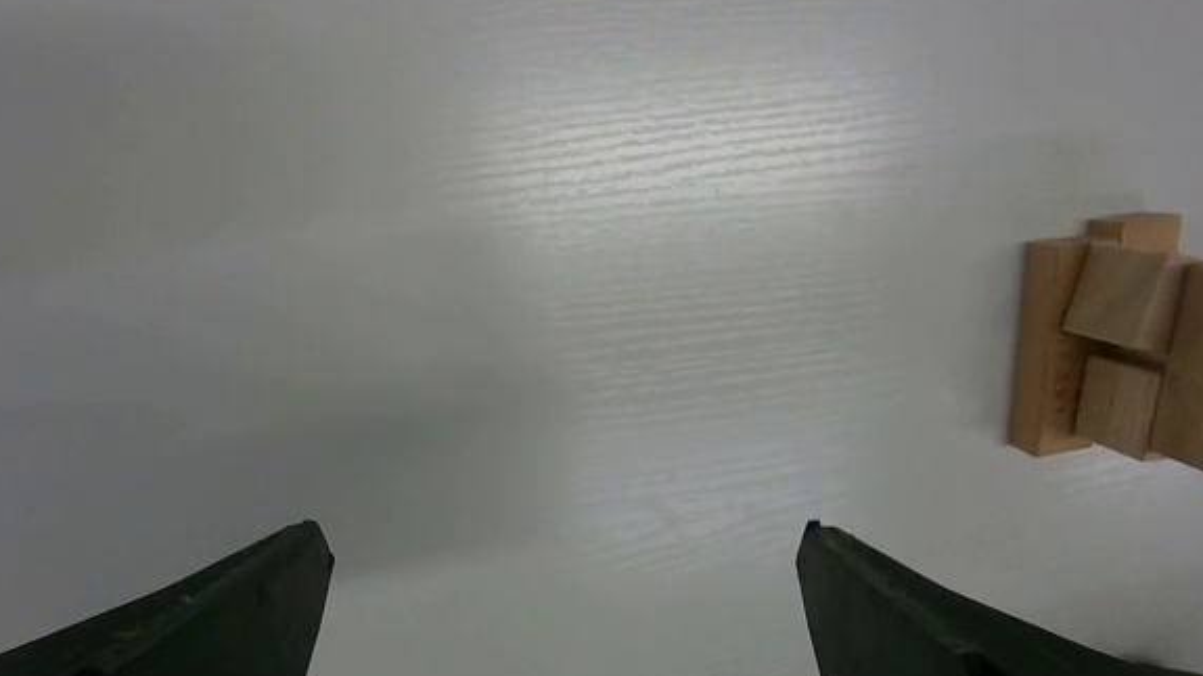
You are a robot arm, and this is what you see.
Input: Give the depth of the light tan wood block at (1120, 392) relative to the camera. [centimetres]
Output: 27.0 cm.
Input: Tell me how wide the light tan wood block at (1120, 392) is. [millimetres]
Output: 25 mm.
